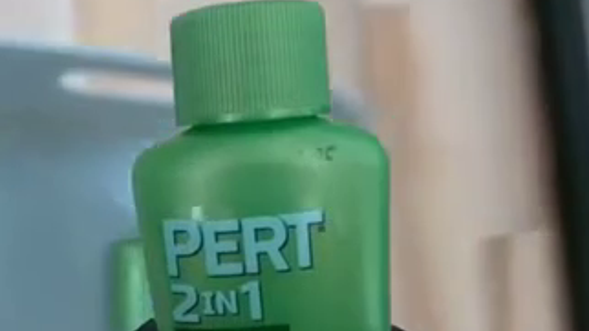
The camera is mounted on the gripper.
Would a finger opening of 30 mm be wide enough for the green cap near (249, 63)?
a) No
b) Yes
b)
To reach the green bottle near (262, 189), which vertical direction in the picture must the green cap near (249, 63) travel?
a) down
b) up
a)
